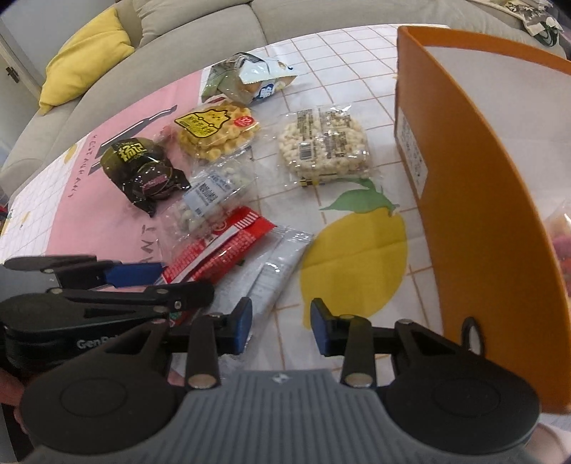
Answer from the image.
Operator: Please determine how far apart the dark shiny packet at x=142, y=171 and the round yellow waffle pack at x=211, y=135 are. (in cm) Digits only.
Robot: 8.2
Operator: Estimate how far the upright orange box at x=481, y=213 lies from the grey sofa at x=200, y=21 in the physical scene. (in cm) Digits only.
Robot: 89.2
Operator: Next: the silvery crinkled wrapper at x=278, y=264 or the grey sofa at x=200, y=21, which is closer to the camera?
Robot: silvery crinkled wrapper
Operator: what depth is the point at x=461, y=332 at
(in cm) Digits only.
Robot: 11.4
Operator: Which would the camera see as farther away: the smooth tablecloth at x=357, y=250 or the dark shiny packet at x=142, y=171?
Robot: dark shiny packet
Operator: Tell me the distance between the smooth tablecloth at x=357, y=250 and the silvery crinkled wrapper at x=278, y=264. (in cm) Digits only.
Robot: 5.7
